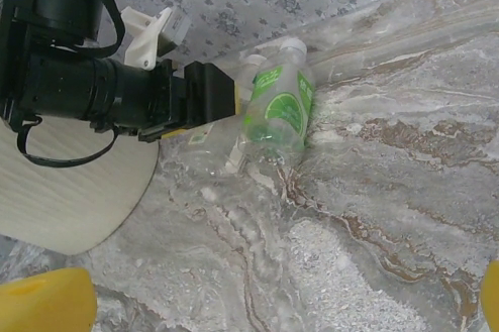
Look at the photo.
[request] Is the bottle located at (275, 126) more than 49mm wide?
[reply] Yes.
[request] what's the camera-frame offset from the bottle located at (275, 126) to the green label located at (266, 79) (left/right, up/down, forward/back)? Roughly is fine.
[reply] Left by 11mm, up by 52mm and forward by 46mm.
